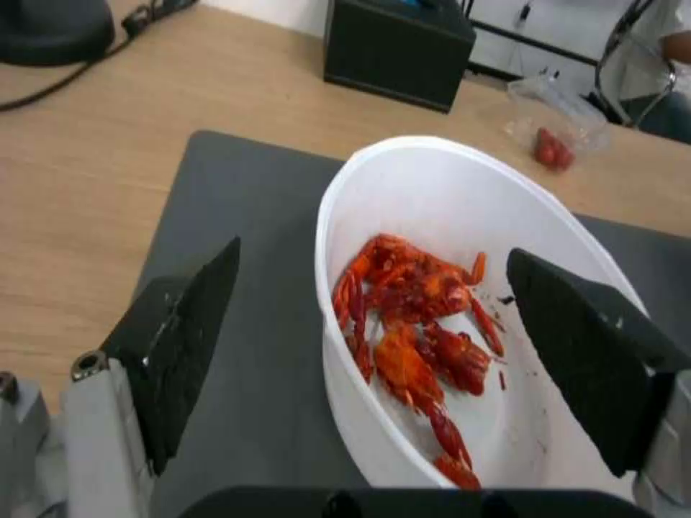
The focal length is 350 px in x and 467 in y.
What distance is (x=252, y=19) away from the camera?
589 mm

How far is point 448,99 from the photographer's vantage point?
0.541 m

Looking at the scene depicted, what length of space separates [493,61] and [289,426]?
3247 mm

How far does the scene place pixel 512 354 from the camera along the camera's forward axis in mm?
309

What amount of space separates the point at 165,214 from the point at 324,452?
0.216 meters

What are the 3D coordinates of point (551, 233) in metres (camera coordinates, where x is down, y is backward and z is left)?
(-0.016, -0.289, -0.174)

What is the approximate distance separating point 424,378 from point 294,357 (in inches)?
3.94

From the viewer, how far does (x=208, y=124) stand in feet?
1.353

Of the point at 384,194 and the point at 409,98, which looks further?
the point at 409,98

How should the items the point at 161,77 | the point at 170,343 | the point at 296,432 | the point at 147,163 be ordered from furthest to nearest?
the point at 161,77 → the point at 147,163 → the point at 296,432 → the point at 170,343

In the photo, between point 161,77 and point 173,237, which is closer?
point 173,237

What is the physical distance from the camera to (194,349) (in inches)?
3.87

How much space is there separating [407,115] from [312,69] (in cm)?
15.7

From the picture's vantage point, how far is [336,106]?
1.637 ft

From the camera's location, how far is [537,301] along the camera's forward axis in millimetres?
107

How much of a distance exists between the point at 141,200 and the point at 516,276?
0.327 metres

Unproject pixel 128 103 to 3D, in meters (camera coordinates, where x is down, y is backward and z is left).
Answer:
(-0.135, -0.400, 0.246)

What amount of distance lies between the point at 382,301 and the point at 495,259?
0.111 meters

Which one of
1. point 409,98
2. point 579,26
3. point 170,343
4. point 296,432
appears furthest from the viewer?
point 579,26

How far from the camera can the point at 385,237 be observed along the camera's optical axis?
31.2 cm

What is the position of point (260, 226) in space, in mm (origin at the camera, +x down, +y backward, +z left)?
(-24, -340, 80)

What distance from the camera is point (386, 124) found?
1.628 ft

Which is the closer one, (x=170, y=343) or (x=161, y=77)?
(x=170, y=343)
